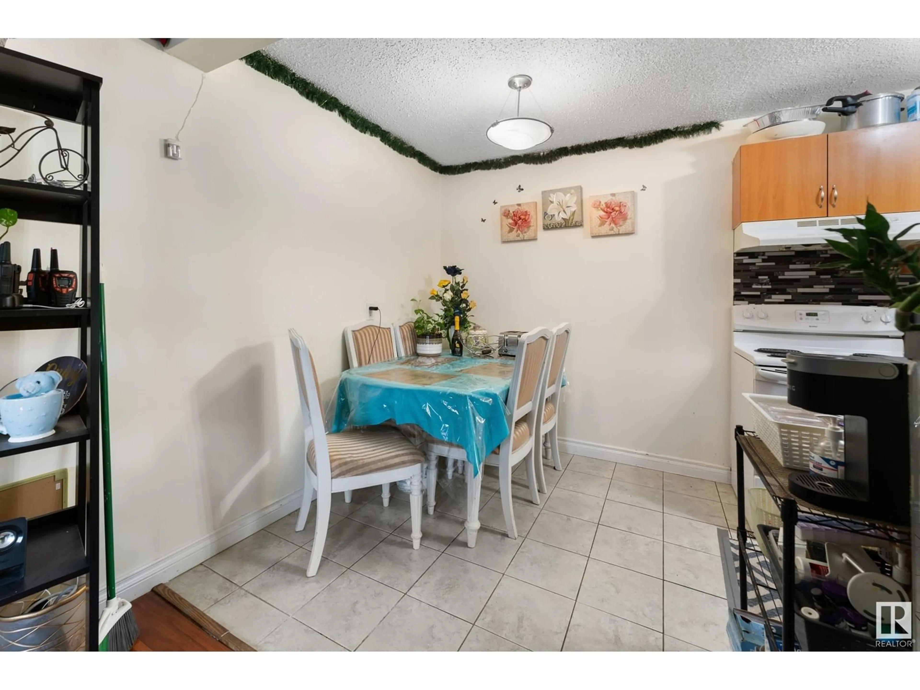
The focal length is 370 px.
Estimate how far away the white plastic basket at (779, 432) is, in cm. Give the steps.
Edges: (743, 394), (822, 437)
Physical span ~ 20.5 cm
Apparent span = sqrt((822 - 743)**2 + (437 - 394)**2) = 90 px
Distance = focal length * physical span / apparent span = 370 * 20.5 / 90 = 84.3 cm
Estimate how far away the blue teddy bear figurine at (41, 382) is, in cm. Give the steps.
Edges: (17, 390), (61, 375)
Physical span ~ 12.7 cm
Apparent span = sqrt((61 - 17)**2 + (390 - 375)**2) = 46 px
Distance = focal length * physical span / apparent span = 370 * 12.7 / 46 = 102.2 cm
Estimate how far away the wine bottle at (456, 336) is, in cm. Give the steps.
Edges: (457, 312), (457, 356)
Physical span ~ 31.6 cm
Apparent span = 356 - 312 = 44 px
Distance = focal length * physical span / apparent span = 370 * 31.6 / 44 = 265.7 cm
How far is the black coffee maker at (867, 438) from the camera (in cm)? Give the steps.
Edges: (849, 355), (849, 514)
Physical span ~ 29.7 cm
Apparent span = 514 - 355 = 159 px
Distance = focal length * physical span / apparent span = 370 * 29.7 / 159 = 69.1 cm
